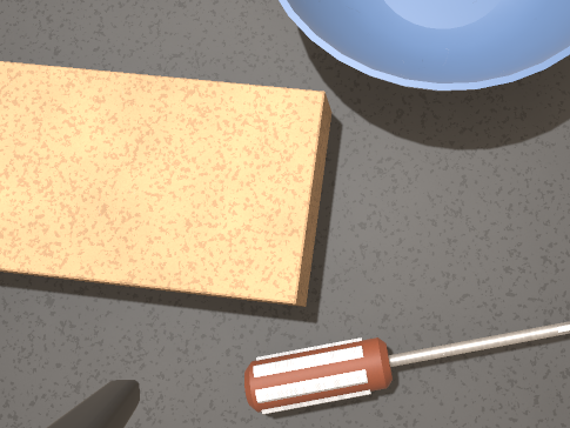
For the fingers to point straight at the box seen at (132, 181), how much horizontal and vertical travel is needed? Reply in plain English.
Translate 10.4 cm to the left and 0.6 cm up.
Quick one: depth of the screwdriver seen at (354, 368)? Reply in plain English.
It's about 29.3 cm away.
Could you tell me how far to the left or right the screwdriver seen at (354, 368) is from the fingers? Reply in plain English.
Probably 0.7 cm to the left.
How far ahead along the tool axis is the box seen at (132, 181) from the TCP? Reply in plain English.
18.0 cm forward.
